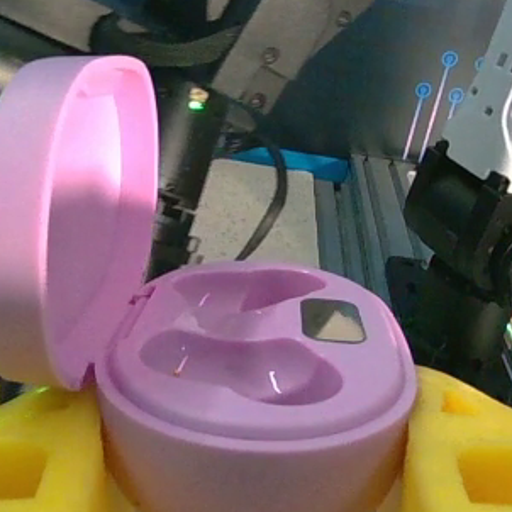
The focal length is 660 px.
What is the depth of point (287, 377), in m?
0.083
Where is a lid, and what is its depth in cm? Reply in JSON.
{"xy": [29, 226], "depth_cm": 6.6}
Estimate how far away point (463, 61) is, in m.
0.698
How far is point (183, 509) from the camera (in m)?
0.074
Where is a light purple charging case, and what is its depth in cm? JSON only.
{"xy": [255, 382], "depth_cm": 8.2}
